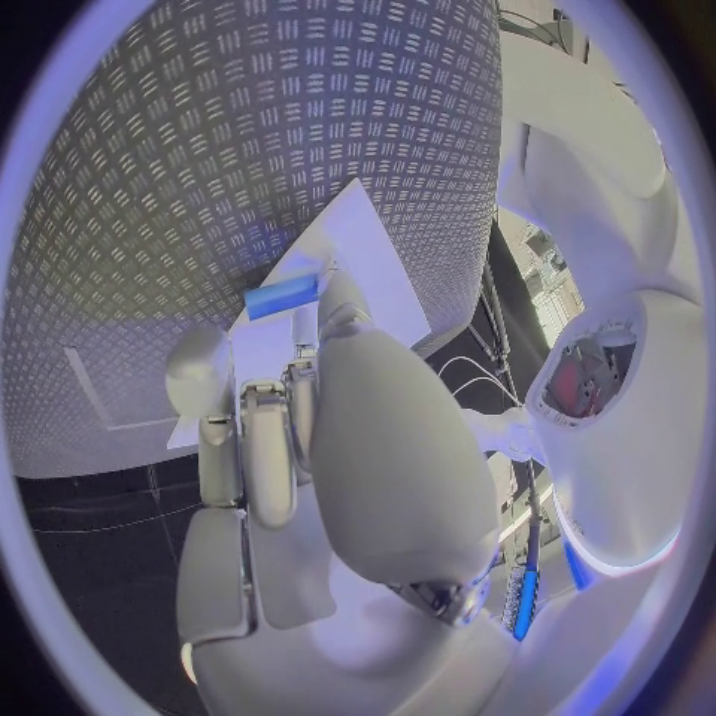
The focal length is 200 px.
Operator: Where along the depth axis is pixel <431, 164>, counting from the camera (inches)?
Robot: 3.8 in.
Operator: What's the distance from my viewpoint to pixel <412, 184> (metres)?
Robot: 0.105 m.
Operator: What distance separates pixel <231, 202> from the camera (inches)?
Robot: 2.9 in.
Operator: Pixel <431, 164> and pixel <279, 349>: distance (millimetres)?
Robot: 173 mm.
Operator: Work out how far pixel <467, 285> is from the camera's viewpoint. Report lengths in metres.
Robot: 0.289 m.
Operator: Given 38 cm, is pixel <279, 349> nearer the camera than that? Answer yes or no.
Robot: Yes.
